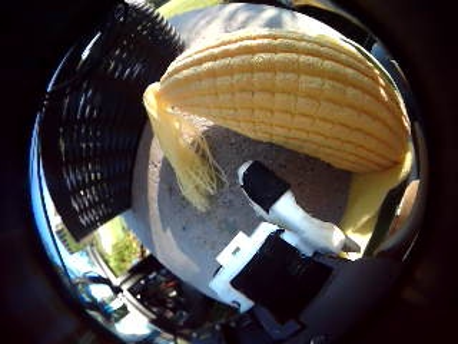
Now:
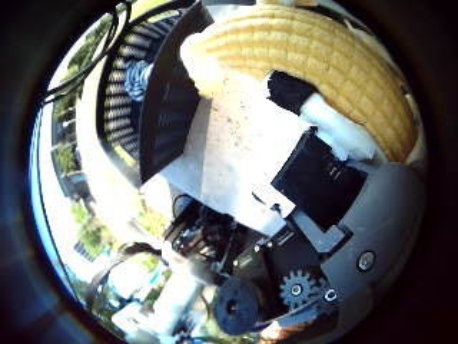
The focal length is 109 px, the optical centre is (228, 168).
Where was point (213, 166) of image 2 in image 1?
[162, 239]
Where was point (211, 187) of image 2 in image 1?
[164, 255]
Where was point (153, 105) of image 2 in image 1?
moved
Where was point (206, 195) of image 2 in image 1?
[162, 260]
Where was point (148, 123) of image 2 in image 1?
moved
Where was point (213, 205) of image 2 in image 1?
[172, 271]
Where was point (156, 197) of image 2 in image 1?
hidden
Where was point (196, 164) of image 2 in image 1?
[145, 226]
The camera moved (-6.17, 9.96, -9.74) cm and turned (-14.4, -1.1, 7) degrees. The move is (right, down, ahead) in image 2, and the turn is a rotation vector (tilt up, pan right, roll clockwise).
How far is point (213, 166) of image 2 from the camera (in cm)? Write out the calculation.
Match in image 1: (162, 239)
Lens distortion: too large to triangulate
Estimated depth ≈ 27.5 cm
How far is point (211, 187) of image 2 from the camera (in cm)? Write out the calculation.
Match in image 1: (164, 255)
Lens distortion: too large to triangulate
Estimated depth ≈ 31.1 cm
